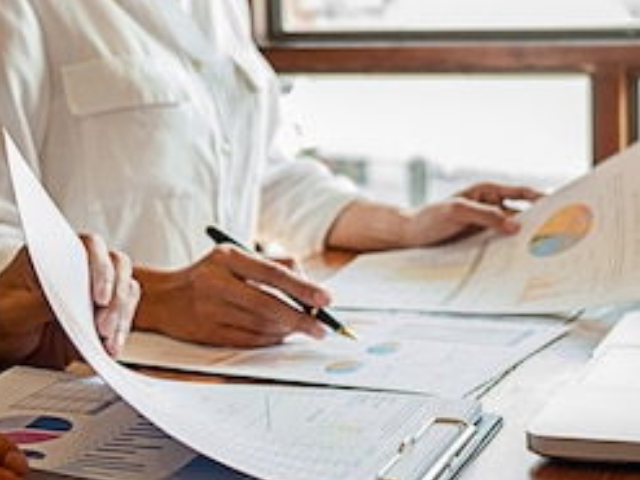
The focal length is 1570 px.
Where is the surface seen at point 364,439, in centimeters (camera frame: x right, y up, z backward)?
(3, -13, -103)

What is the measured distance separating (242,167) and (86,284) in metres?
1.03

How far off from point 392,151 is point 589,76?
436mm

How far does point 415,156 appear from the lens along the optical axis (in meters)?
3.03

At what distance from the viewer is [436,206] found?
1824 millimetres

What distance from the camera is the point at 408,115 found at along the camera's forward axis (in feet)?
9.90

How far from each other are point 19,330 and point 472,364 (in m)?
0.37

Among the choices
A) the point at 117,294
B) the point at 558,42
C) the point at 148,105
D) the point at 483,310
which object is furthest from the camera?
the point at 558,42

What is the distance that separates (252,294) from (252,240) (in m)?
0.76

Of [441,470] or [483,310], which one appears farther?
[483,310]

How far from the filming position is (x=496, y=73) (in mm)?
2881

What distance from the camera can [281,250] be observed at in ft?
6.78

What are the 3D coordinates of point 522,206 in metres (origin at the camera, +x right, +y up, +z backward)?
(0.24, 0.04, -1.86)

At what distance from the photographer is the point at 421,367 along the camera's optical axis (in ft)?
4.28

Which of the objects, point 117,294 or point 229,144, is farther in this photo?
point 229,144

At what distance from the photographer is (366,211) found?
194 cm

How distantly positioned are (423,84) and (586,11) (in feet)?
1.12

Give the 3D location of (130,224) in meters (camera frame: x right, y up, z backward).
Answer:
(-0.23, 0.02, -1.93)

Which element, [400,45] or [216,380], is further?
[400,45]

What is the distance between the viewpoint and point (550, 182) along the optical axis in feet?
9.67

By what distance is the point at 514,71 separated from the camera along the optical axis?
9.37ft

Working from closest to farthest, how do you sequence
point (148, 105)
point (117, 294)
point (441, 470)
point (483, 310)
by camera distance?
1. point (441, 470)
2. point (117, 294)
3. point (483, 310)
4. point (148, 105)

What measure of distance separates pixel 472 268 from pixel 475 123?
1.30 metres
